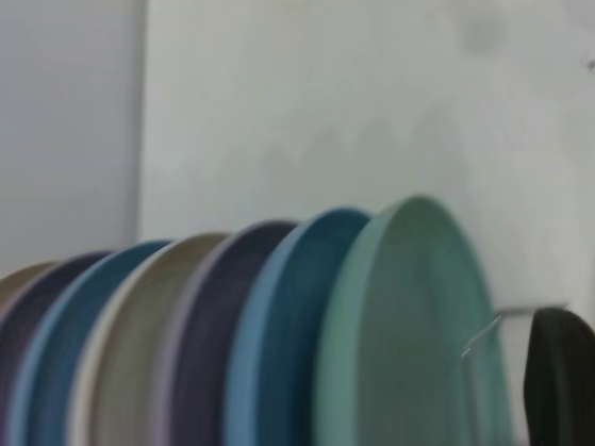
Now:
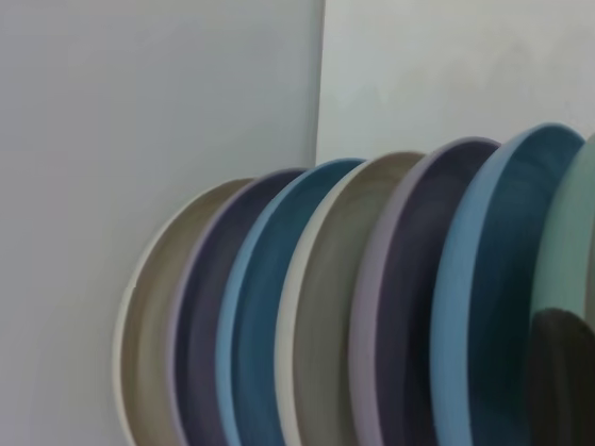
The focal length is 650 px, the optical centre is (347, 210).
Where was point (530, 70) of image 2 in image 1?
[339, 150]
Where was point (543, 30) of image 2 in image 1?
[349, 113]
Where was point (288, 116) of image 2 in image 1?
[103, 191]
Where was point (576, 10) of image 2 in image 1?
[377, 96]
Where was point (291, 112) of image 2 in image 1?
[106, 186]
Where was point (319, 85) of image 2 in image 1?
[138, 159]
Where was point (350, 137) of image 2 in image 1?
[170, 212]
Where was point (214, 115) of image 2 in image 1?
[14, 192]
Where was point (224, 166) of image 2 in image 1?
[25, 246]
